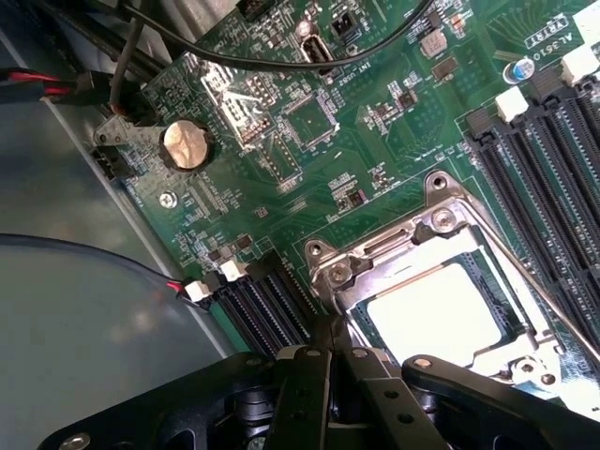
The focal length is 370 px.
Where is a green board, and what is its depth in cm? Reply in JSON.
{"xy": [375, 122], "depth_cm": 14.0}
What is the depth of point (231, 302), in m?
0.170
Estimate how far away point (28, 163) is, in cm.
13.6
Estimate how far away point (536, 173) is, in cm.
13.0
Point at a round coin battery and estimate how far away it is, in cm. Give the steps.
Location: (187, 144)
Opposite edges: (173, 122), (201, 165)
Size in pixels = sqrt((201 - 173)^2 + (165 - 122)^2) = 51 px
Real size ≈ 2.1 cm
Depth = focal length * real size / size in pixels = 370 * 2.1 / 51 = 15.2 cm
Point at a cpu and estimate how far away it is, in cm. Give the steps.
Location: (432, 313)
Opposite edges: (389, 347), (483, 300)
Size in pixels = sqrt((483 - 389)^2 + (347 - 300)^2) = 105 px
Real size ≈ 4.3 cm
Depth = focal length * real size / size in pixels = 370 * 4.3 / 105 = 15.2 cm
